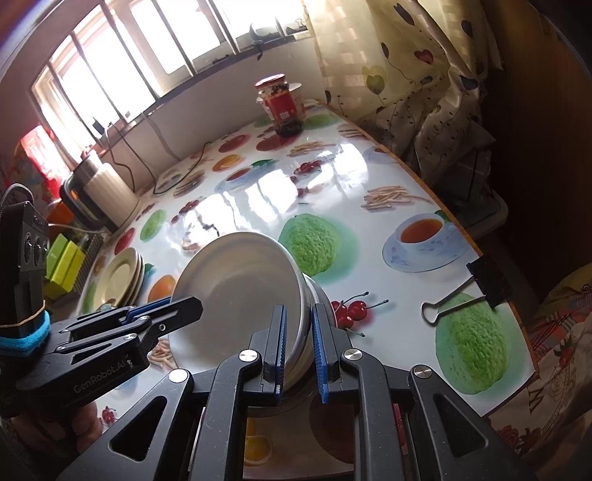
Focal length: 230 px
Camera-to-point 223,396 range? Round it. Say it as you would aloud.
Five centimetres

Who is nearer to the camera, point 385,254 or point 128,231?
Point 385,254

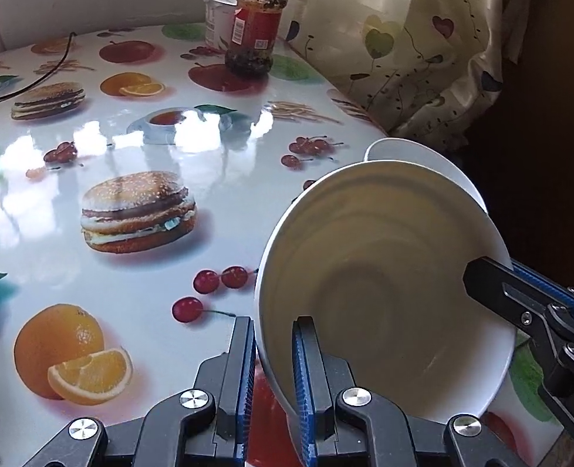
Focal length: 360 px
Camera-to-point 321,19 range? Round it. Say it as you would aloud.
Fifty-four centimetres

Who is nearer to the camera, point 451,397 or point 495,47?
Point 451,397

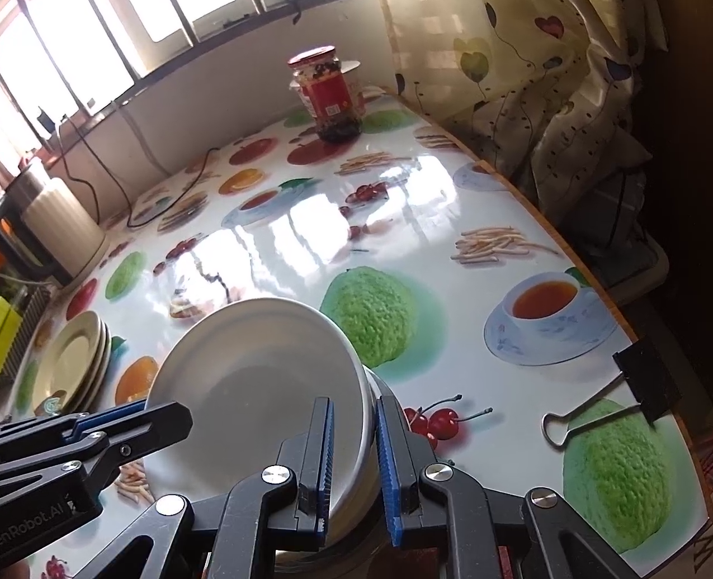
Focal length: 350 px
Camera-to-point 582,162 range? Round it. Say it as you would aloud.
Forty-two centimetres

Who is nearer to the camera, point 105,212 or point 524,399?
Point 524,399

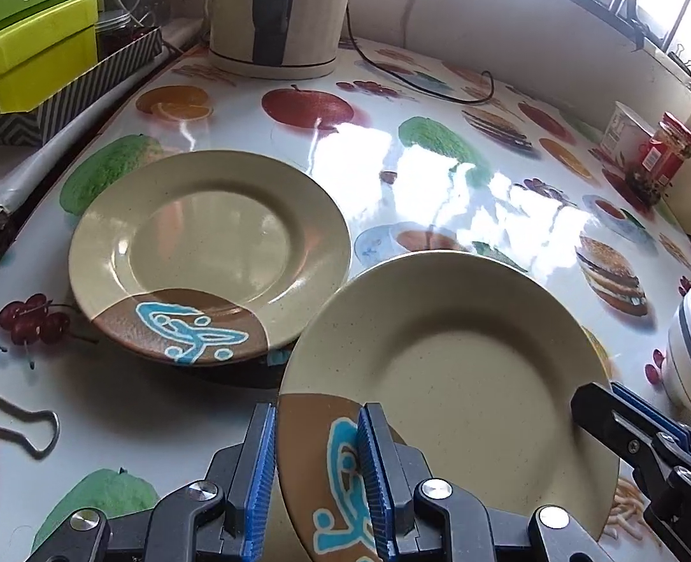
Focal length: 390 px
Camera-to-point 409,123 range? Round it. Say it as you would aloud.
Thirty-five centimetres

Who is nearer to the camera, point 12,366 or point 21,249?
Point 12,366

